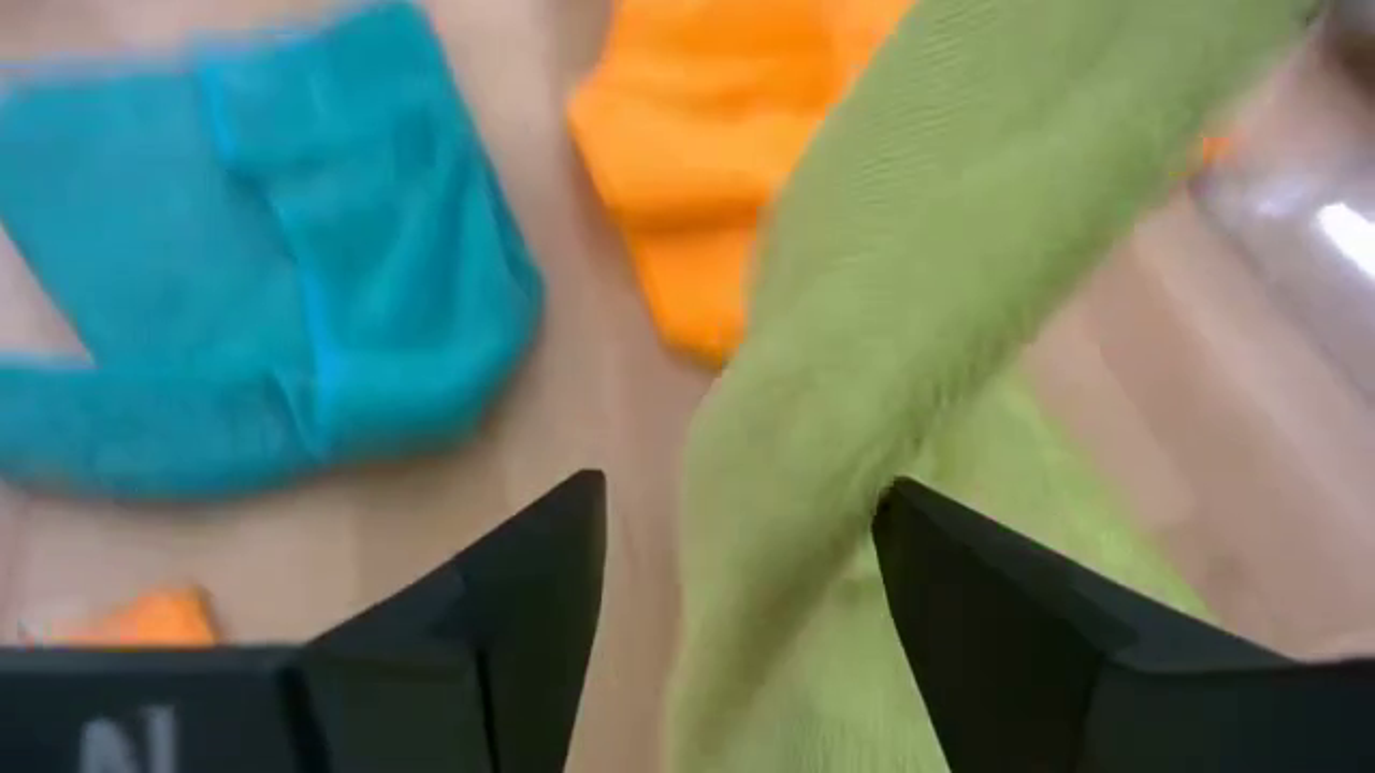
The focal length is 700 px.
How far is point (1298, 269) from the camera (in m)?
0.305
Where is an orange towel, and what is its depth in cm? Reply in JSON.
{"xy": [718, 82], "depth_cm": 31.8}
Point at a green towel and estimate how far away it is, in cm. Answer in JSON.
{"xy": [1000, 147], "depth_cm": 11.7}
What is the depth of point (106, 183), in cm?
27.6
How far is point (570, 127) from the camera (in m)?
0.289
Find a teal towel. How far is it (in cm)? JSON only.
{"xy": [254, 215], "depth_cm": 27.3}
